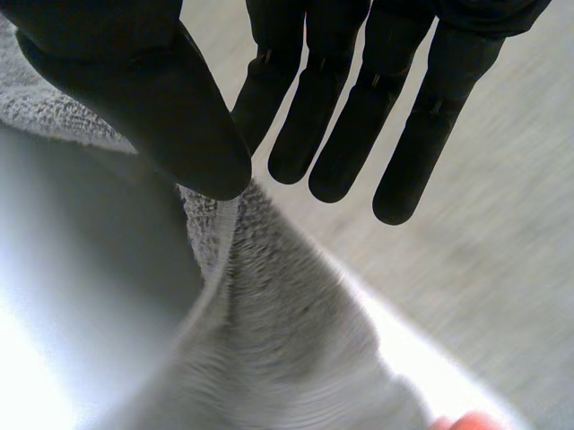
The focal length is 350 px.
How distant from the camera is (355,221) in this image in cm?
63.1

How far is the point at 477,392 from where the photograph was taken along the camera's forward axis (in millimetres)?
577

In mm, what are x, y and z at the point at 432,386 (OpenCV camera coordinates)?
(211, 248, 496)

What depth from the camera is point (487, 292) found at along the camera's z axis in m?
0.565

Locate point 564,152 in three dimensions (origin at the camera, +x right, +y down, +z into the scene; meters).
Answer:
(0.403, -0.085, 0.503)

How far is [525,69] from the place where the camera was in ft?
1.644

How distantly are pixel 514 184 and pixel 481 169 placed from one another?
0.168 feet

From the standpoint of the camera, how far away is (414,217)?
58.9cm

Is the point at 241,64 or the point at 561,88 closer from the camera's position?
the point at 561,88

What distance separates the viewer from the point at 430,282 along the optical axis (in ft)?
1.953

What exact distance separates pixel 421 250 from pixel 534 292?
0.177 m

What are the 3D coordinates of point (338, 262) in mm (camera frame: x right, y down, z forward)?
(102, 93, 661)

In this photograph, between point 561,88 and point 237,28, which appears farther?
point 237,28

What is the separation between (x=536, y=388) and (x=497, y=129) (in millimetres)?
415

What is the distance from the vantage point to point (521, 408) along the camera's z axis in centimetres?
57.1

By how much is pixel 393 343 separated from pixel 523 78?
1.425ft

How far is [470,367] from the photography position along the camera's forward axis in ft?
1.942

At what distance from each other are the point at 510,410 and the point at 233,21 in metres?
0.848

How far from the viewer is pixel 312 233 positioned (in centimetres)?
67.2
